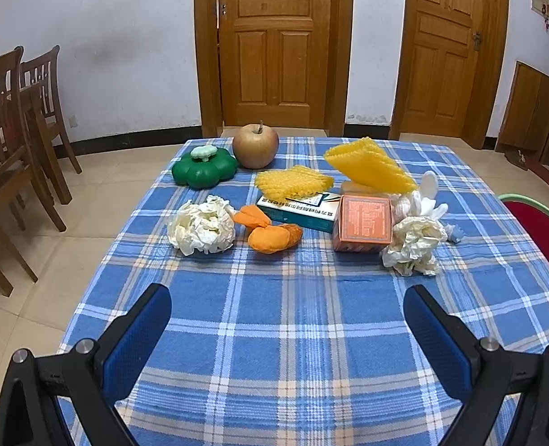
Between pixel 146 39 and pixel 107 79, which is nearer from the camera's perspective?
pixel 146 39

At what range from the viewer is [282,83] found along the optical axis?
1823 millimetres

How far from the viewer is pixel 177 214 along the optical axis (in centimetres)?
26.1

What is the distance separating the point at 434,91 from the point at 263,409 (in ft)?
7.827

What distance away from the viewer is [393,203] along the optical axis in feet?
0.838

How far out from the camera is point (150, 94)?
1.611m

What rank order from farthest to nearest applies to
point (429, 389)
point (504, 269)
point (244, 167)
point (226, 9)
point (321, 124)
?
point (321, 124), point (226, 9), point (244, 167), point (504, 269), point (429, 389)

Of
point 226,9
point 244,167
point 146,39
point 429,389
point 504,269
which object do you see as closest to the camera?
point 429,389

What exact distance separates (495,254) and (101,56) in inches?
86.36

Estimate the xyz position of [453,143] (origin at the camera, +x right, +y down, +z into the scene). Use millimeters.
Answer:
(1511, -660, 1916)

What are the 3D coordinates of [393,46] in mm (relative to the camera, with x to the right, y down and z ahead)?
(765, -1145, 1407)

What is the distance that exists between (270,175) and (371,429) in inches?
10.85

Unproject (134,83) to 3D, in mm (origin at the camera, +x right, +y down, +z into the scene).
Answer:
(-979, -931, 1546)

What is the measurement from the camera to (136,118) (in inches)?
67.33

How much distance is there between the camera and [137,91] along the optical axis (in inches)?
62.27

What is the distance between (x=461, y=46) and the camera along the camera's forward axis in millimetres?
1495

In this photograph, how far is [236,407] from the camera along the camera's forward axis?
0.512 feet

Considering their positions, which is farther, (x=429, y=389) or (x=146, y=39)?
(x=146, y=39)

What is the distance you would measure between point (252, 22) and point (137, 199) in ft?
4.578

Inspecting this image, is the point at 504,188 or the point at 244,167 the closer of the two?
the point at 244,167

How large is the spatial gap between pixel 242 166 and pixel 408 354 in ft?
1.116

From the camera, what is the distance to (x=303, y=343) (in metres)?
0.197

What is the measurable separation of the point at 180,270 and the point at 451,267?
0.276m
